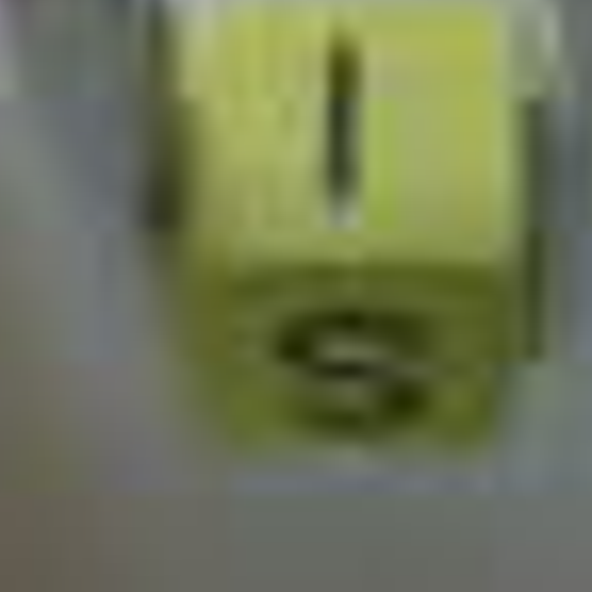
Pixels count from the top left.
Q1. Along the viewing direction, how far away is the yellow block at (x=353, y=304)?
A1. Approximately 18.9 cm.

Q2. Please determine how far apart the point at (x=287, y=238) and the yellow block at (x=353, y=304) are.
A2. Approximately 1.2 cm.

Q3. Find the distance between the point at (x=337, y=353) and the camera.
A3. Approximately 20.0 cm.

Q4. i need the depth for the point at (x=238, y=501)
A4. Approximately 39.8 cm.

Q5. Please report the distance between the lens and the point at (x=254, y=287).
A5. Approximately 18.6 cm.

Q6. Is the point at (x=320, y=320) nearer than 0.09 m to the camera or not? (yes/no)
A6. No.

